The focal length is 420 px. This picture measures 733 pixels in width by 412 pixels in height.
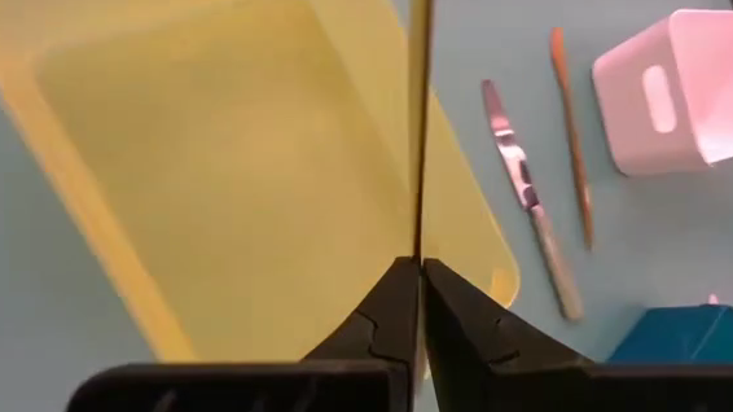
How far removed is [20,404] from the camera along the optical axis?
210 millimetres

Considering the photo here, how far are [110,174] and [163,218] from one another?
0.119 feet

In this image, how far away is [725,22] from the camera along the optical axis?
385 millimetres

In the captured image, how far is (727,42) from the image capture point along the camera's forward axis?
16.49 inches

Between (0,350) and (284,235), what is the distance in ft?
0.491

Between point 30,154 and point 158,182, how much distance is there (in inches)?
2.42

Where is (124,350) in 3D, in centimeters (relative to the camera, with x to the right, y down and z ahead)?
(-13.0, 7.8, 23.0)

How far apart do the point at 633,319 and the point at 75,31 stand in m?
0.494

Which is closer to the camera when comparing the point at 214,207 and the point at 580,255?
the point at 214,207

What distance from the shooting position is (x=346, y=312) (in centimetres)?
28.3

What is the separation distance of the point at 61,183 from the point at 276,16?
6.50 inches

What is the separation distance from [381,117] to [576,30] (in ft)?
0.835

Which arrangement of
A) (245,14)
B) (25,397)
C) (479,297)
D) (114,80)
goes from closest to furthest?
1. (479,297)
2. (25,397)
3. (114,80)
4. (245,14)

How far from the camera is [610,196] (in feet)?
1.329

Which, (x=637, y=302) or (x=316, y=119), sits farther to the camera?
(x=637, y=302)

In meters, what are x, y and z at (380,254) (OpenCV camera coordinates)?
(0.010, 0.034, 0.297)

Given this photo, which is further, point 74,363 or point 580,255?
point 580,255

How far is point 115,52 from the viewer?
0.243m

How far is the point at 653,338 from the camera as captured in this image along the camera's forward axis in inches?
14.62

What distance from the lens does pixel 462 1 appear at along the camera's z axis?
35.6 centimetres

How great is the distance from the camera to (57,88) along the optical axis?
228mm

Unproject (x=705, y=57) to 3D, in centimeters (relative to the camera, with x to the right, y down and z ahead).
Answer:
(36.8, -16.1, 43.7)

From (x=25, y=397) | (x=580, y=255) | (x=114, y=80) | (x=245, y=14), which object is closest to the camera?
(x=25, y=397)
